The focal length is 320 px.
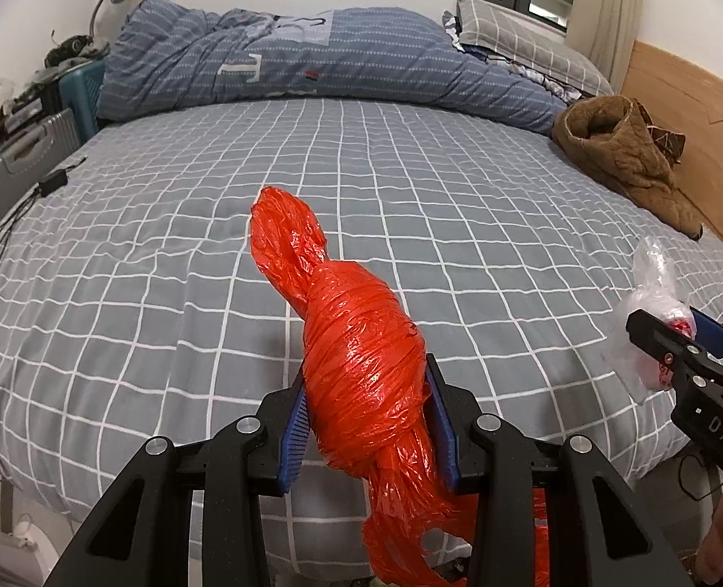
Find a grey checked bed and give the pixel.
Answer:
[165,273]

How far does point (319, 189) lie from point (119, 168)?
1.377ft

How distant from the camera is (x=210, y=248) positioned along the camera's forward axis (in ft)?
0.936

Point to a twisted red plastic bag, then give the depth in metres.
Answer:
[360,359], 0.089 metres

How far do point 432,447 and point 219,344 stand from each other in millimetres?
178

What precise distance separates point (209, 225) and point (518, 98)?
3.025ft

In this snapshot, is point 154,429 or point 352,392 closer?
point 352,392

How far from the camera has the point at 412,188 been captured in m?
0.405

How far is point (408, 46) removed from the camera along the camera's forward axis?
0.658 meters

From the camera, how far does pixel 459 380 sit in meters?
0.212

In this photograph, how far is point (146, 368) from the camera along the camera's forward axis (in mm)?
194

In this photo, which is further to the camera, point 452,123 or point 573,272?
point 452,123

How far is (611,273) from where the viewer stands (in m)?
0.325

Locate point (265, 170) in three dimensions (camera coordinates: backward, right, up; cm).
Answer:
(-41.2, -13.8, 17.6)

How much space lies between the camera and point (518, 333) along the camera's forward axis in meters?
0.246

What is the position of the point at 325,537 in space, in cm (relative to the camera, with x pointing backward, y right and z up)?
(-14.5, -2.2, -14.5)

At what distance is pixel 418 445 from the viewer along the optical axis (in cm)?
8.0

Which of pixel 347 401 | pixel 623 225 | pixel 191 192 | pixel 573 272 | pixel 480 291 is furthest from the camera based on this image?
pixel 623 225

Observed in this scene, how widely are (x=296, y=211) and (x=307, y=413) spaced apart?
83 millimetres
